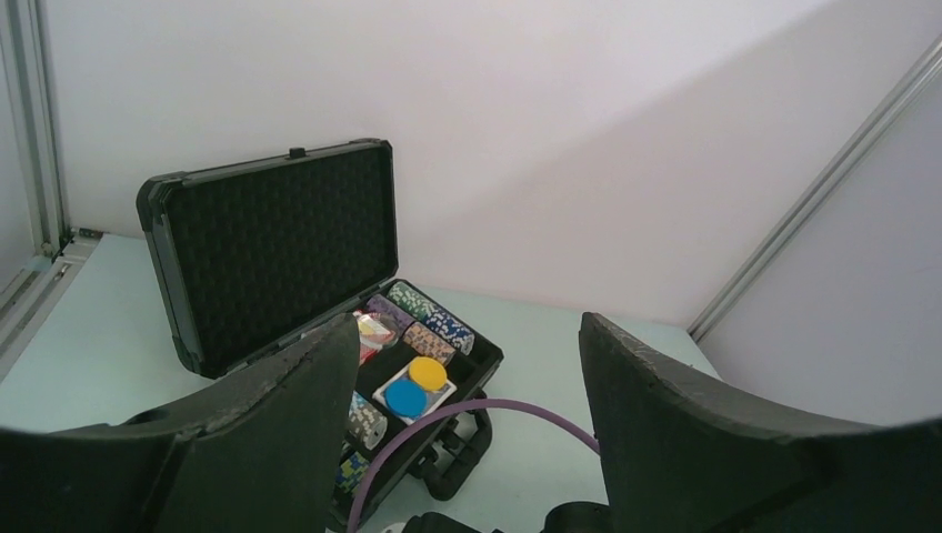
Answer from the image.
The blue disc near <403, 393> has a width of 5.0 cm.
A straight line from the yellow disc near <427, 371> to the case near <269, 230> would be 25.3 cm long.
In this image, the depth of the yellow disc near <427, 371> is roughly 60.4 cm.
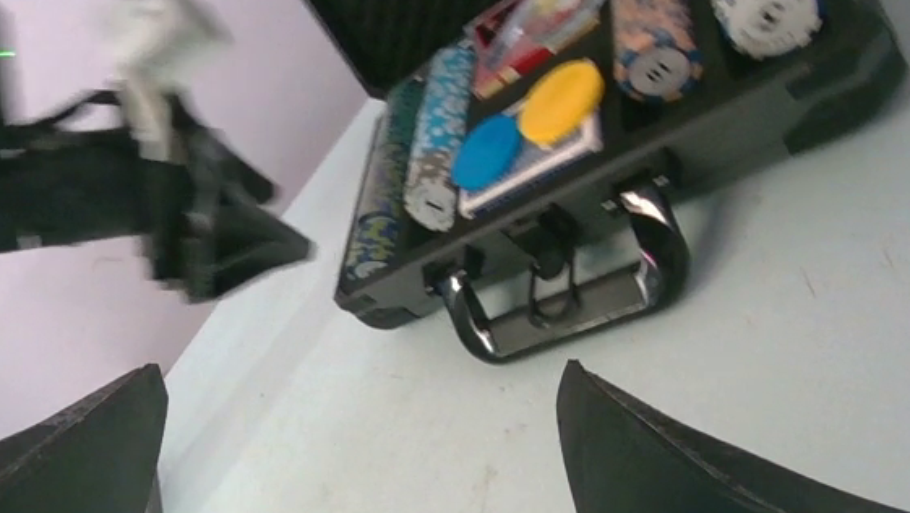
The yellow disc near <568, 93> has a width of 5.0 cm.
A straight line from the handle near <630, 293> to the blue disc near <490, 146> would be 12.6 cm long.
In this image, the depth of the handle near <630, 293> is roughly 33.4 cm.
